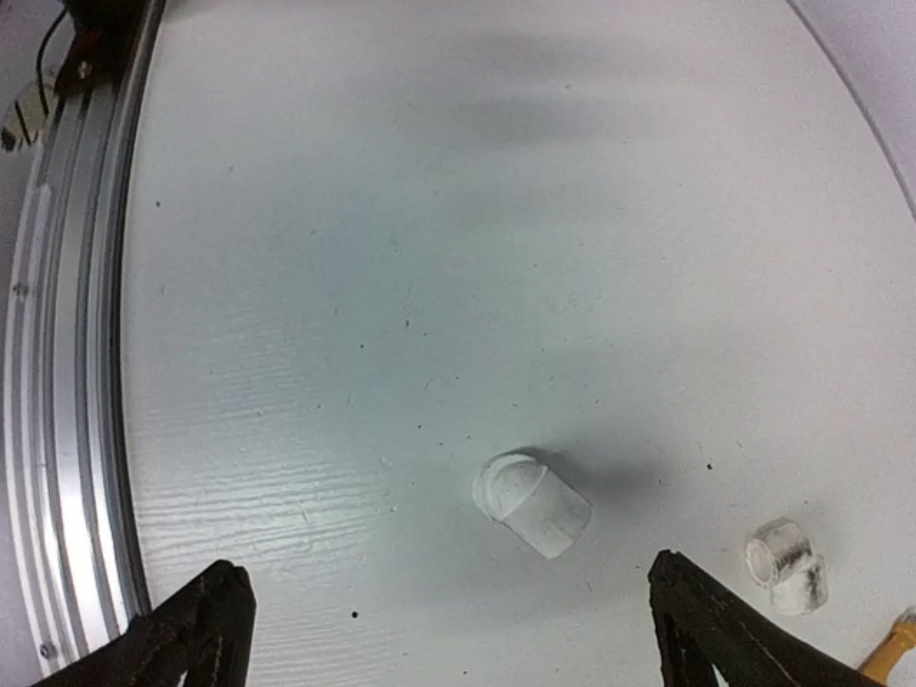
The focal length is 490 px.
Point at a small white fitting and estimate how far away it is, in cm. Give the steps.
Pixel: (520, 494)
Edge pixels: (511, 530), (551, 472)
Apparent span = √((551 − 511)² + (530 − 472)²) = 70 px
Real span ≈ 3.1 cm
Distance = focal length × real span / apparent span = 490 × 3.1 / 70 = 21.7 cm
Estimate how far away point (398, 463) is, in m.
0.258
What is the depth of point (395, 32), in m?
0.336
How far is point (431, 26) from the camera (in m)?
0.339
